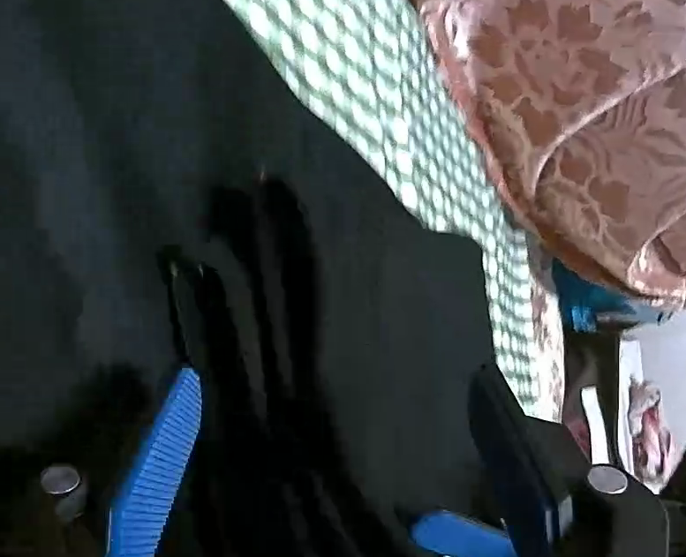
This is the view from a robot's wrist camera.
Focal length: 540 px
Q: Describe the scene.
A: A gripper with blue pads is held over a large dark cloth or garment. Beside it lie a checked cloth and a shiny fabric with a floral pattern. Part of a cluttered room shows at the right edge.
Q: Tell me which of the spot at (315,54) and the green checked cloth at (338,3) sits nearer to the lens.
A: the spot at (315,54)
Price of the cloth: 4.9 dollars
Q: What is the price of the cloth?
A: 4.9 dollars
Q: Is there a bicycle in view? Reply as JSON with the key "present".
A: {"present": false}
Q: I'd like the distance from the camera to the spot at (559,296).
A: 96.0cm
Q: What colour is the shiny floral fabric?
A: Pinkish brown
